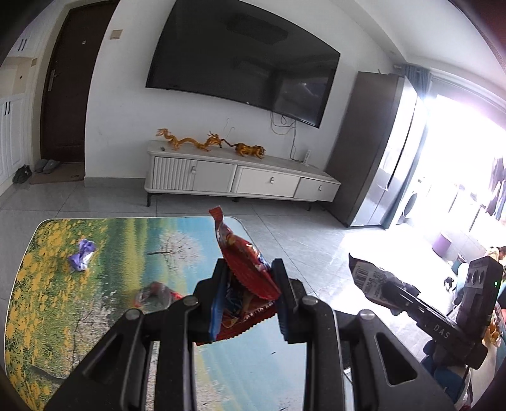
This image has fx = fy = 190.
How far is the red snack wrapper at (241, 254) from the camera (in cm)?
10.1
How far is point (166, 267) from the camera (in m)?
0.344
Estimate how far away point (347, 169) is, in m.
1.881
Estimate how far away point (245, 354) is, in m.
0.239
